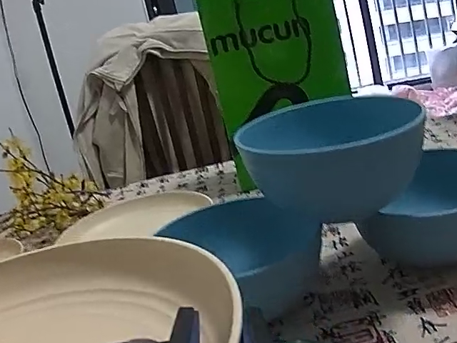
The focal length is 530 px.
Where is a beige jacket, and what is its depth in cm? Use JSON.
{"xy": [110, 141], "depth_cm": 150.3}
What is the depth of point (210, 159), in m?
1.543
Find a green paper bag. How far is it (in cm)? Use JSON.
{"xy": [273, 38], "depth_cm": 67.1}
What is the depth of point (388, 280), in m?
0.453
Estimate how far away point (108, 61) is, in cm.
144.5
